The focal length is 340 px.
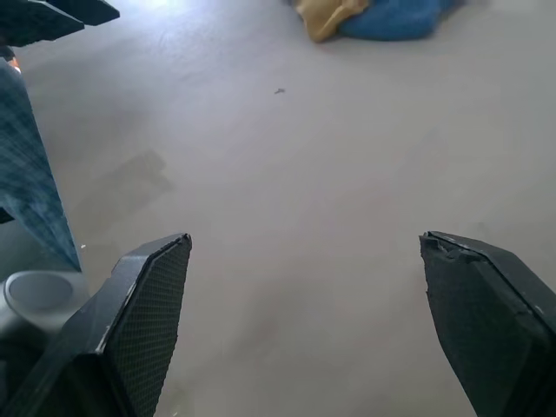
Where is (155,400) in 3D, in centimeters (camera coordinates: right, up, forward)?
(-2.5, -4.0, 7.1)

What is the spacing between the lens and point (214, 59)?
1.118ft

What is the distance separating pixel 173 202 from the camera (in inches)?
8.61

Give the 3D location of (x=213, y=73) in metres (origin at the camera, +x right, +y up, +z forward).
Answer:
(-0.057, 0.129, 0.324)

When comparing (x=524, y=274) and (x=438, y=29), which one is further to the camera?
(x=438, y=29)

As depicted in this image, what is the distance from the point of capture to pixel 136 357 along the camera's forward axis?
64mm

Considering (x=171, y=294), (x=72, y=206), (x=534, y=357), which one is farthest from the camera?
(x=72, y=206)

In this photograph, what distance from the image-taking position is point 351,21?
299 mm

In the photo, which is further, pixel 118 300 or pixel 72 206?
pixel 72 206

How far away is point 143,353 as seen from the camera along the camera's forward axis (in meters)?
0.066

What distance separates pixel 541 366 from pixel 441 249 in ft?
0.118

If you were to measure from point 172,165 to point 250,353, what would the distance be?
0.161 meters

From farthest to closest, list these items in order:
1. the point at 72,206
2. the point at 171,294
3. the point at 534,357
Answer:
1. the point at 72,206
2. the point at 171,294
3. the point at 534,357

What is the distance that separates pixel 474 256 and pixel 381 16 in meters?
0.279

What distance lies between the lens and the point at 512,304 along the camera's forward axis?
6.2 cm

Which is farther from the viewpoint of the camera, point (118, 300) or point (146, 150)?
point (146, 150)

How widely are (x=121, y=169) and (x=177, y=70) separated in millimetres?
138

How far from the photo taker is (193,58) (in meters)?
0.350

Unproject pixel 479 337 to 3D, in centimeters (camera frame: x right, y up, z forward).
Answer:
(4.2, -2.6, 6.9)

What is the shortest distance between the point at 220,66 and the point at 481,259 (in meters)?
0.312

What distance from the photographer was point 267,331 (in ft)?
0.429

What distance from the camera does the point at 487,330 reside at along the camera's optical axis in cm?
6.7

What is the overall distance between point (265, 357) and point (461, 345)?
0.067 meters
